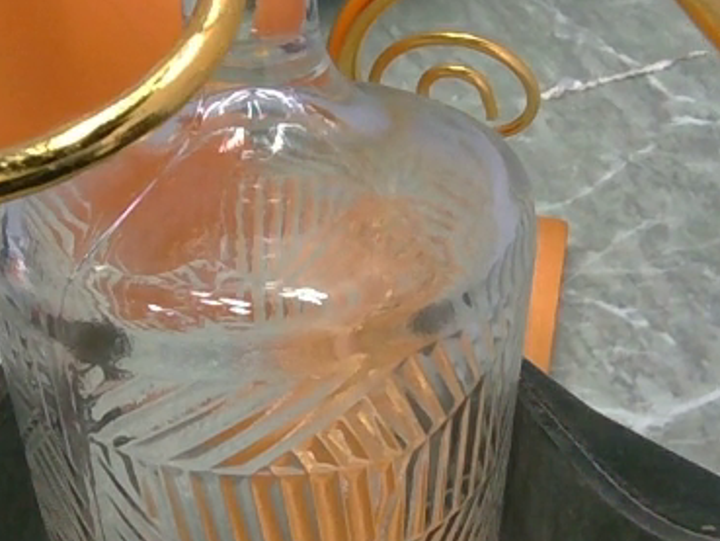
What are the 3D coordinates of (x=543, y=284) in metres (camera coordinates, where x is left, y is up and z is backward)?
(-0.089, -0.006, -0.419)

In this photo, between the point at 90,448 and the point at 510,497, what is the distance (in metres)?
0.064

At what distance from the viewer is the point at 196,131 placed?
0.086 metres

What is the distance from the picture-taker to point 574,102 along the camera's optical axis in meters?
0.492

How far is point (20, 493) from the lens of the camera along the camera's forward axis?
0.370 feet

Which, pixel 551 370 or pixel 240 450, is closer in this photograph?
pixel 240 450

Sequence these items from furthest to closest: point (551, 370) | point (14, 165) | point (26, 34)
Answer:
point (551, 370), point (26, 34), point (14, 165)

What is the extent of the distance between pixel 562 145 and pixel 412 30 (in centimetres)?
12.0

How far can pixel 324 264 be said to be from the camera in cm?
8.2

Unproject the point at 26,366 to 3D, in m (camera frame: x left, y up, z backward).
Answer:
(0.036, -0.010, -0.090)

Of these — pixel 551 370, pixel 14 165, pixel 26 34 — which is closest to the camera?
pixel 14 165

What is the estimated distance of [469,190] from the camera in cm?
9.3

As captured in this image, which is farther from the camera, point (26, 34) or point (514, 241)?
point (26, 34)

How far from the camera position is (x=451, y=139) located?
0.097 metres

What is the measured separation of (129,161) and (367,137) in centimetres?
2.5

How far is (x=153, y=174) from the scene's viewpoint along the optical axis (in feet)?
0.278

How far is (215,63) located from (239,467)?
0.132 feet

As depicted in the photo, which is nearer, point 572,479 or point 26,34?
point 572,479

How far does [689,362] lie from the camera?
1.368 ft

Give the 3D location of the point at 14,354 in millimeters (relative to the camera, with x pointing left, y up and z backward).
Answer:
(38, -9, -92)

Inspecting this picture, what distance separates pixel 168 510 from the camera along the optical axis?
89mm

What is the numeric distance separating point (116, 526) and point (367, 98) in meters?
0.055

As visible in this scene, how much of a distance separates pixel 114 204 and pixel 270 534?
0.038 meters
